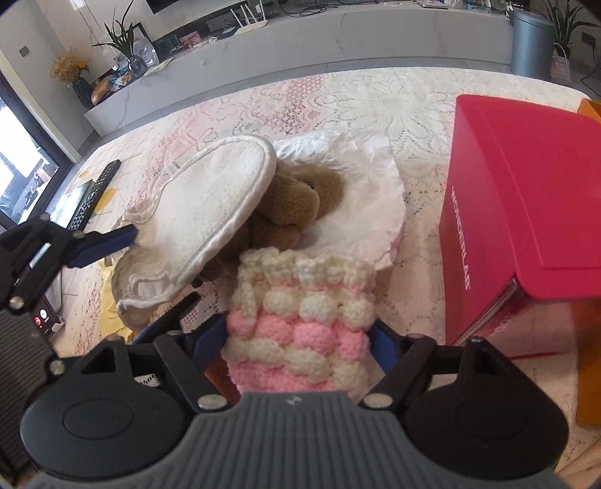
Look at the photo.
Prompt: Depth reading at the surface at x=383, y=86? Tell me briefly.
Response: About 0.334 meters.

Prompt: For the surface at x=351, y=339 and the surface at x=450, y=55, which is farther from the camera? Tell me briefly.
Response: It would be the surface at x=450, y=55.

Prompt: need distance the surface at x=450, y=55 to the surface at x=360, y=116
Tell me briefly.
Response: Estimated: 1.409 meters.

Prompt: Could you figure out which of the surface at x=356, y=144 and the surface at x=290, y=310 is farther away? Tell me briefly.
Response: The surface at x=356, y=144 is deeper.

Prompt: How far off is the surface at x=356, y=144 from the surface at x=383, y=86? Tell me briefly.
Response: I'd say 0.200 meters.

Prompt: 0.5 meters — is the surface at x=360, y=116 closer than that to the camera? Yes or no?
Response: yes

